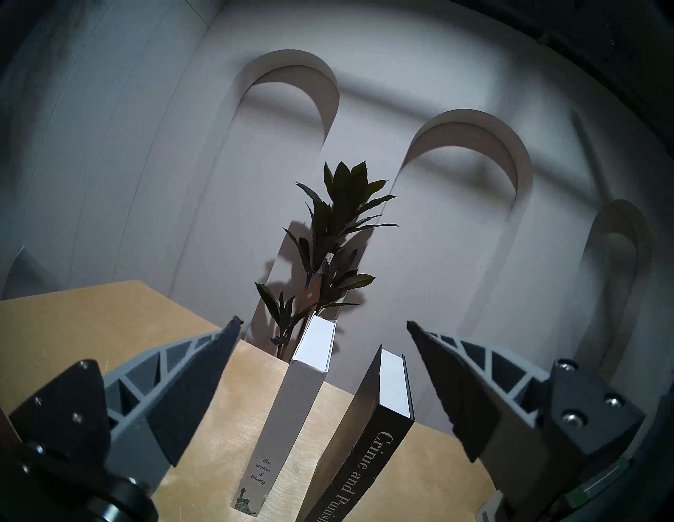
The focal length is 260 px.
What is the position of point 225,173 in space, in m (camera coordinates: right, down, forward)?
(-0.781, -0.637, 1.840)

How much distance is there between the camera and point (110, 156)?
1396mm

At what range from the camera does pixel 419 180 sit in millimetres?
1665

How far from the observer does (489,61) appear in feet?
4.508

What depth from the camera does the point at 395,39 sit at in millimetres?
1449

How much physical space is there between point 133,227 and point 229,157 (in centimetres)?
90.1

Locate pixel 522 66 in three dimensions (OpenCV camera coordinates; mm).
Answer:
(1265, -1269, 1341)

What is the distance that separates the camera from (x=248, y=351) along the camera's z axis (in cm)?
70.5

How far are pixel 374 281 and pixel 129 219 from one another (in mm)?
1872

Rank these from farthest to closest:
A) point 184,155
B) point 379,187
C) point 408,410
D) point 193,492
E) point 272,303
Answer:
point 184,155 → point 272,303 → point 379,187 → point 193,492 → point 408,410

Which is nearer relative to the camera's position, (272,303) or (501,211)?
(272,303)

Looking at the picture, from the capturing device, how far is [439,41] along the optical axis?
1412mm

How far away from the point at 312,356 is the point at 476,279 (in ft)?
5.499

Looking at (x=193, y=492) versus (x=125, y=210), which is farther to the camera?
(x=125, y=210)

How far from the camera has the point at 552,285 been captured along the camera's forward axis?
1.390 meters

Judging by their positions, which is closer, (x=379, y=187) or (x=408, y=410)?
(x=408, y=410)

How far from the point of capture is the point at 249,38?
1562mm

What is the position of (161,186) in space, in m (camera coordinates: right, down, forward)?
(-1.210, -0.523, 1.705)

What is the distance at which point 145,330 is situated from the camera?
0.584 meters

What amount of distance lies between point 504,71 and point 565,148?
0.627 meters

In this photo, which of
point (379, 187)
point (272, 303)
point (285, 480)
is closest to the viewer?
point (285, 480)

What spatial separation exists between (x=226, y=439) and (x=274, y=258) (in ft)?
4.748

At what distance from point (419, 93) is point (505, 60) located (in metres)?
0.678
